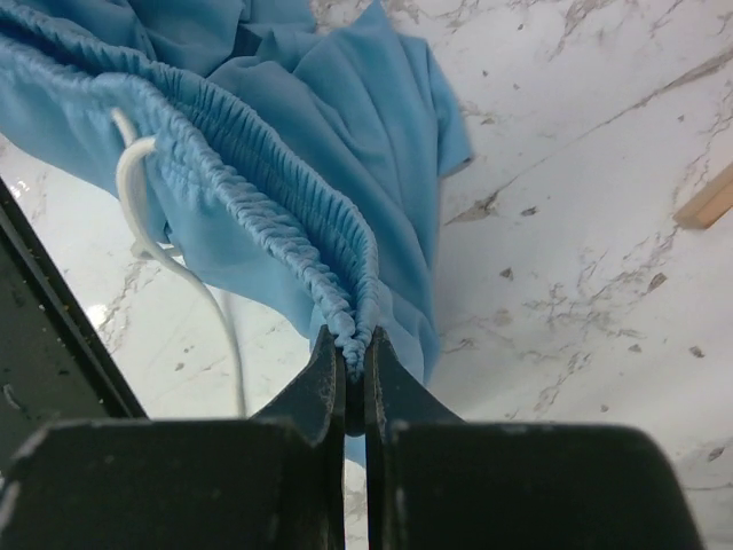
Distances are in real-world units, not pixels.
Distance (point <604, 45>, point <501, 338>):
8.3 in.
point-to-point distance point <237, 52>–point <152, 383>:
10.2 in.
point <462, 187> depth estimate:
12.4 in.
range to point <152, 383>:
14.1 in.
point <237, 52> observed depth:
12.0 in.
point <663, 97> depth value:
11.6 in.
